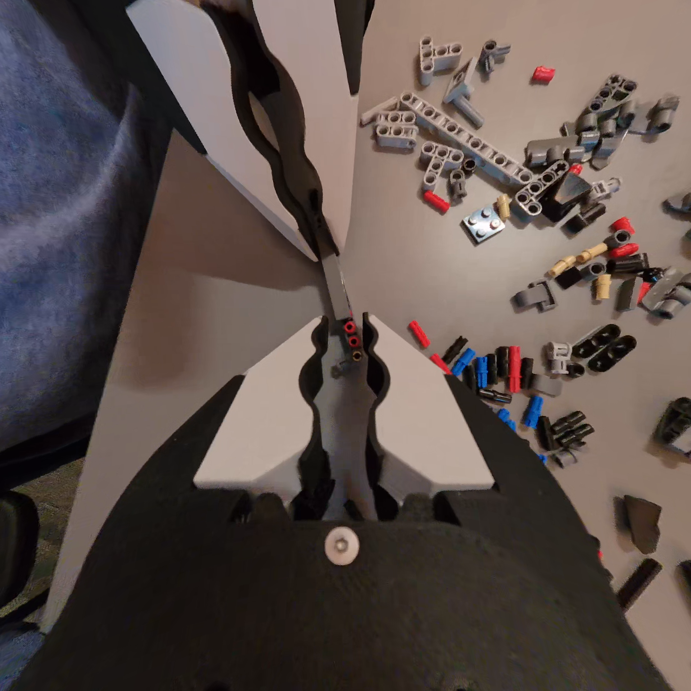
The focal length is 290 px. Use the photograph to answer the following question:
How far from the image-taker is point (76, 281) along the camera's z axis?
0.158m

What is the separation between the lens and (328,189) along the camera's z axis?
0.126 meters

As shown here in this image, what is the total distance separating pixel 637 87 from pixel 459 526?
0.239 m

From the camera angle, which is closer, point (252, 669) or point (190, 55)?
point (252, 669)

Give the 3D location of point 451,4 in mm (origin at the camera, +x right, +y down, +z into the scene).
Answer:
(63, -203, 173)

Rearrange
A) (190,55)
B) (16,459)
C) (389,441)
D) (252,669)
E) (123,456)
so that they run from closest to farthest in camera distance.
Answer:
1. (252,669)
2. (389,441)
3. (190,55)
4. (123,456)
5. (16,459)

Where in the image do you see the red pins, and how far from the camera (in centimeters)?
[353,341], 15.7 centimeters

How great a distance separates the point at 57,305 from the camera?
0.155 m

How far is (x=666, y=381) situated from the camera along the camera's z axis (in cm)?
14.1

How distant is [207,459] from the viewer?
0.221 feet

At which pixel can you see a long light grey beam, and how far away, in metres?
(464, 138), 0.159 metres

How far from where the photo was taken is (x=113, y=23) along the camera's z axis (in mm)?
93

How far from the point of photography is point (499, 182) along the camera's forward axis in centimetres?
16.0

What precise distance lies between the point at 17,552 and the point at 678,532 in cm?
35.5

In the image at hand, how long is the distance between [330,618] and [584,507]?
159mm

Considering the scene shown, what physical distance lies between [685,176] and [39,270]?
32.8cm

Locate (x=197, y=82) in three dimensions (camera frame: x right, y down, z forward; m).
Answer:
(-0.053, -0.093, 0.103)

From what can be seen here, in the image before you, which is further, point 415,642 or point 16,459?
point 16,459

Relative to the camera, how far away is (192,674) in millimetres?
37
